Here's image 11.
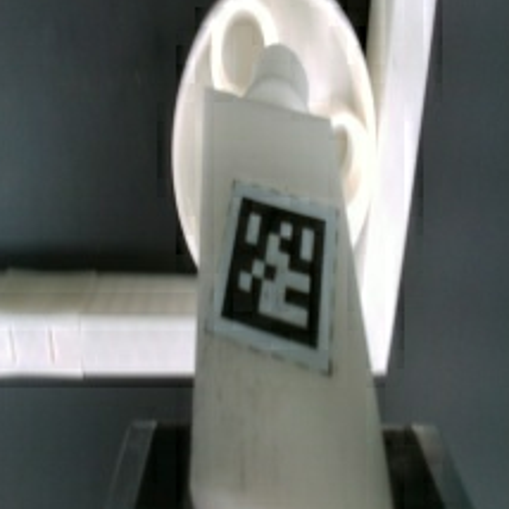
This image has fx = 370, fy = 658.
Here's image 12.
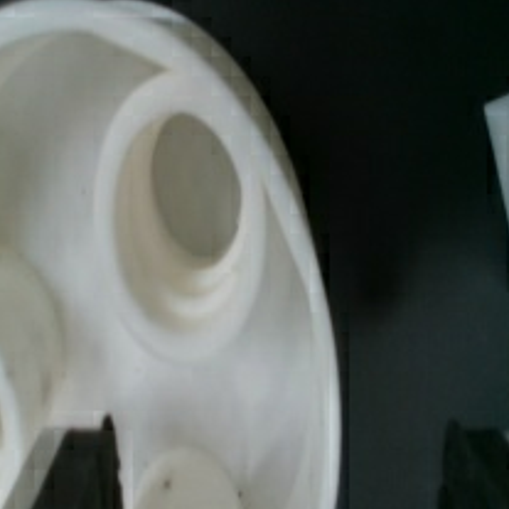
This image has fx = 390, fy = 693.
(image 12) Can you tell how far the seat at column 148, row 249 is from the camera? 8.6 cm
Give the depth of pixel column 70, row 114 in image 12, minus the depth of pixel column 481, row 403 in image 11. -17.8 cm
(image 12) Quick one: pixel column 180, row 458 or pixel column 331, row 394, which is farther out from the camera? pixel column 180, row 458
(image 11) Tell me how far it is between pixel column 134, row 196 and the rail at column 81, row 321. 4.8 cm
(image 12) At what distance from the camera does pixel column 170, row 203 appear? 9.7 cm
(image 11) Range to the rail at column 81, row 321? 19.8 cm
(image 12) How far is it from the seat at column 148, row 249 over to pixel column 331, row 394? 4.3 cm
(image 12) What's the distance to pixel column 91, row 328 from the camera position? 9.8 cm
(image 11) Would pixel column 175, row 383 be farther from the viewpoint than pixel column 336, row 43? yes
